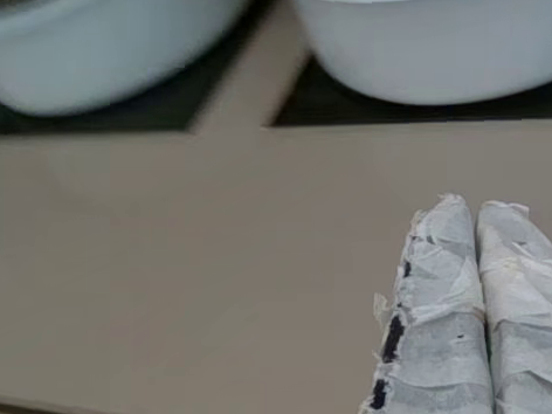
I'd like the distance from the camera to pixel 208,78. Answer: 29.6 inches
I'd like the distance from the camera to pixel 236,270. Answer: 21.7 inches
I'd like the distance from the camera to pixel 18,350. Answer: 23.2 inches
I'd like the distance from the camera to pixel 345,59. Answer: 23.4 inches
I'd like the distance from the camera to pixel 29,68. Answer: 30.0 inches
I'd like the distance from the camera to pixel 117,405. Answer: 19.9 inches
